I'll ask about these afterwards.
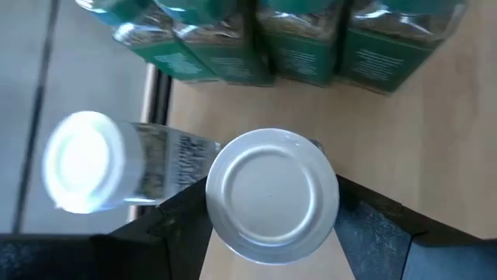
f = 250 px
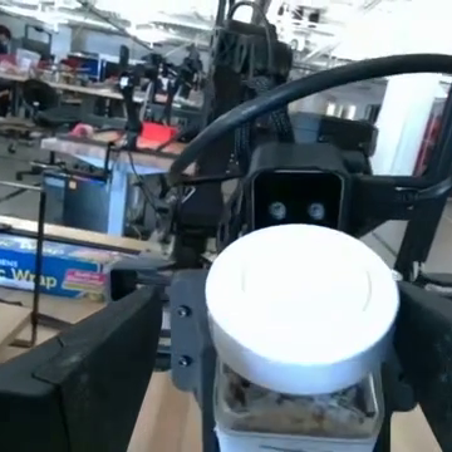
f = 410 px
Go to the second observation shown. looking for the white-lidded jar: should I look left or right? Right.
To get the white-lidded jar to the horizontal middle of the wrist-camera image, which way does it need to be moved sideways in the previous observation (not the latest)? Right.
